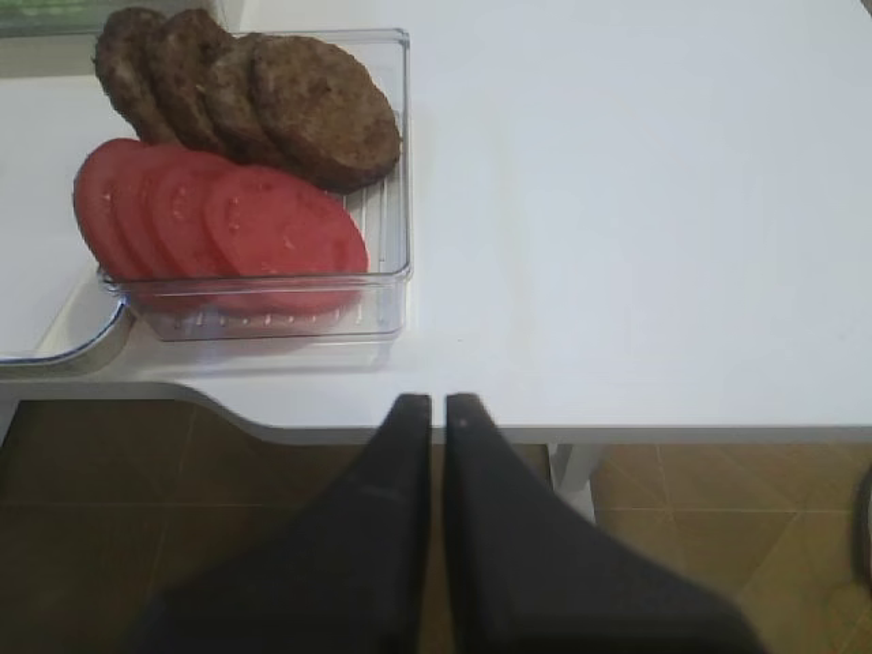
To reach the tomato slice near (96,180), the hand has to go left.
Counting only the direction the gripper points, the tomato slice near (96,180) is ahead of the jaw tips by 184 millimetres.
